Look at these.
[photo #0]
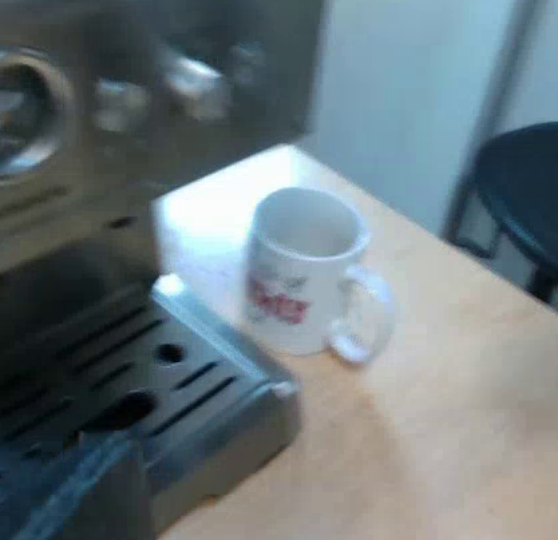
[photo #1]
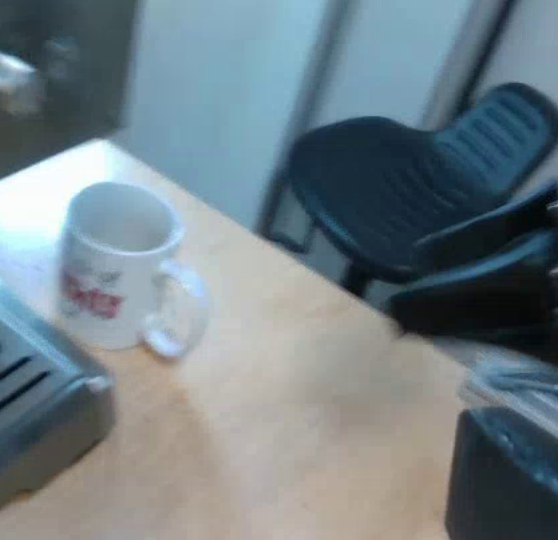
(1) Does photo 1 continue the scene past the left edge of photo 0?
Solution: no
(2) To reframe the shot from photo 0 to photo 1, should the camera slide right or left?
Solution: right
